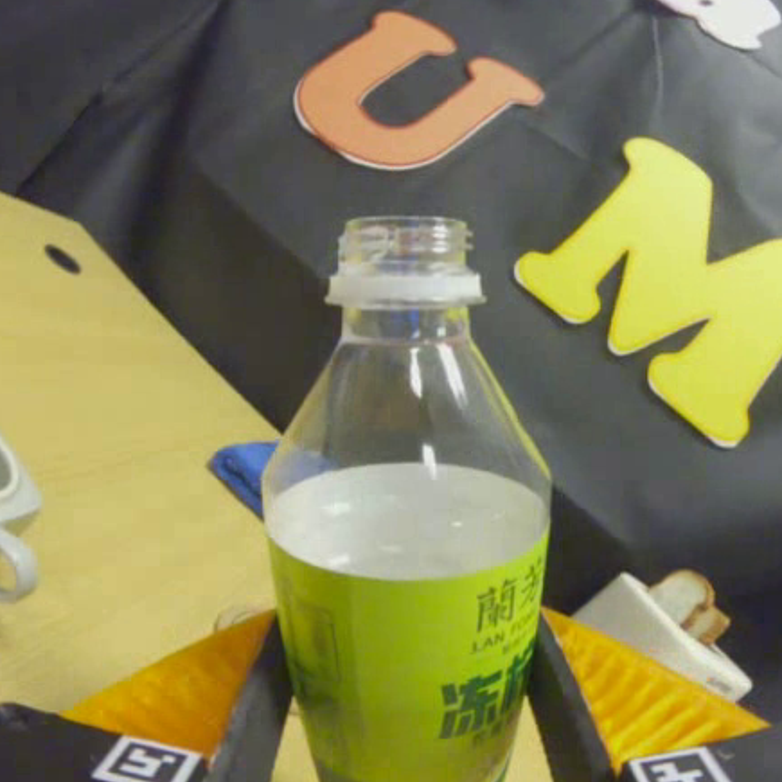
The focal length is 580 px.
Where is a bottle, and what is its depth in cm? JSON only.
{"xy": [407, 488], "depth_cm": 9.8}
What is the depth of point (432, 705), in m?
0.096
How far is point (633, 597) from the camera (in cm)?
49.2
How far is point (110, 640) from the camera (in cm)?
23.7
